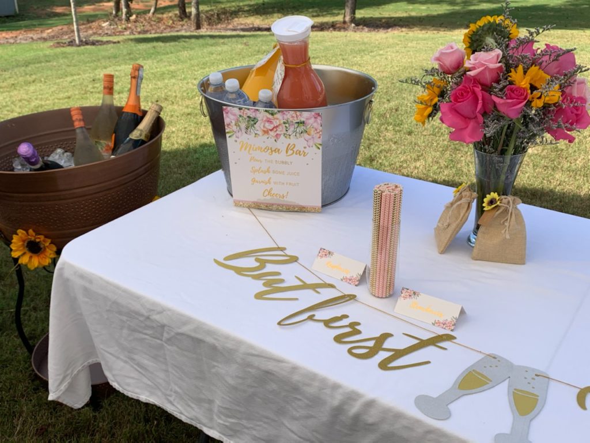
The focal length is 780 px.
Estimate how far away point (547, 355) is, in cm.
132.2
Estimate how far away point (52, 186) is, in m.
1.767
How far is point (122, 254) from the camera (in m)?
1.621
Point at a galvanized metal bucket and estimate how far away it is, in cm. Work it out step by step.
Location: (333, 123)
Opposite edges: (202, 114), (363, 126)
Apparent size = √((363 - 202)² + (126 - 114)²) = 161 px
Physical size ≈ 35.9 cm
Depth = focal length · physical size / apparent size = 780 · 35.9 / 161 = 173.9 cm
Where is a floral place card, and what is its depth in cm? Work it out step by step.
Location: (275, 158)
Opposite edges: (245, 108), (306, 211)
Apparent size = √((306 - 245)² + (211 - 108)²) = 120 px
Physical size ≈ 25.8 cm
Depth = focal length · physical size / apparent size = 780 · 25.8 / 120 = 167.7 cm
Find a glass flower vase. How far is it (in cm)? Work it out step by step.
Location: (492, 180)
Opposite edges: (467, 243), (504, 155)
Apparent size = √((504 - 467)² + (243 - 155)²) = 95 px
Physical size ≈ 18.6 cm
Depth = focal length · physical size / apparent size = 780 · 18.6 / 95 = 152.7 cm
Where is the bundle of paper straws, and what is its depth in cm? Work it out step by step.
Location: (385, 239)
Opposite edges: (380, 296), (389, 183)
Apparent size = √((389 - 380)² + (296 - 183)²) = 113 px
Physical size ≈ 20.2 cm
Depth = focal length · physical size / apparent size = 780 · 20.2 / 113 = 139.4 cm
